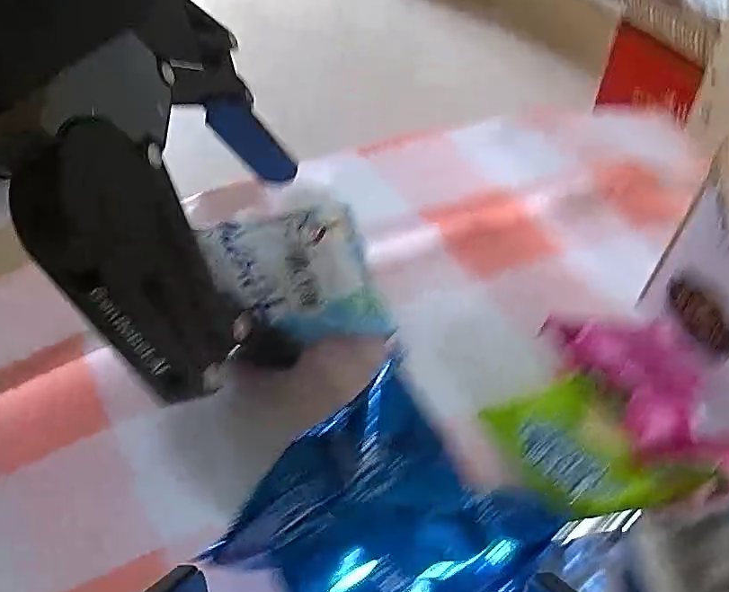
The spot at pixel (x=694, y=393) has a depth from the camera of 0.235 meters.
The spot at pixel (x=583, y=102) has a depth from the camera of 1.032 meters.
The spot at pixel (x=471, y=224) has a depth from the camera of 0.331 meters.
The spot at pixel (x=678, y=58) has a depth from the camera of 0.626 meters.
